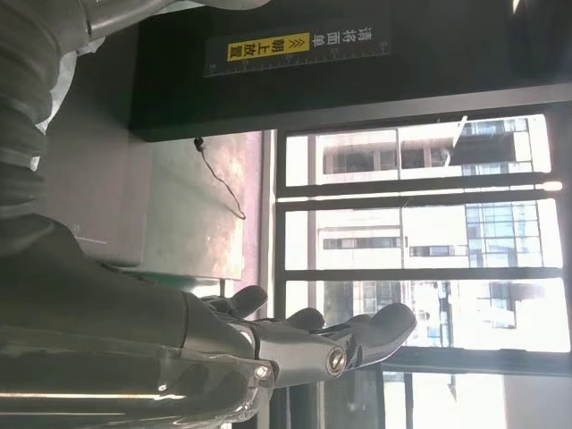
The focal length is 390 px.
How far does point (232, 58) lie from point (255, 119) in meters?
0.078

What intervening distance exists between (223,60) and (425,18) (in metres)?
0.215

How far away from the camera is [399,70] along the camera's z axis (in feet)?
1.219

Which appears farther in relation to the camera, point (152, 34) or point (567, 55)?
point (152, 34)

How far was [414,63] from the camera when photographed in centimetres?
36.9

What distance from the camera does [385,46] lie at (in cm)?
38.0

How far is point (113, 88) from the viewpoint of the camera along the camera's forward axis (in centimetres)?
42.0

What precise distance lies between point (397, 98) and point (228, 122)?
177mm

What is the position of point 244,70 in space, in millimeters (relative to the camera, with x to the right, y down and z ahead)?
(-44, -155, 418)

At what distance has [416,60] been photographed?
1.211 ft

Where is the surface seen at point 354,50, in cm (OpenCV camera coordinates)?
(7.0, -16.7, 38.9)

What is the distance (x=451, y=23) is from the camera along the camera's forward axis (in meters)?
0.365

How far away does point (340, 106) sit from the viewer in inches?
15.19

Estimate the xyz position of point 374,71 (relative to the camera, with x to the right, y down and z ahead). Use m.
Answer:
(0.089, -0.142, 0.378)

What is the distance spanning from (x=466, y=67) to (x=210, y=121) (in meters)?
0.263

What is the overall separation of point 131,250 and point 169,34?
0.829 feet

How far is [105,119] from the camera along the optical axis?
0.407m

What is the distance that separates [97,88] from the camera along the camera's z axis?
398mm

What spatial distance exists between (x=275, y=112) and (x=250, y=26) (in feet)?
0.368
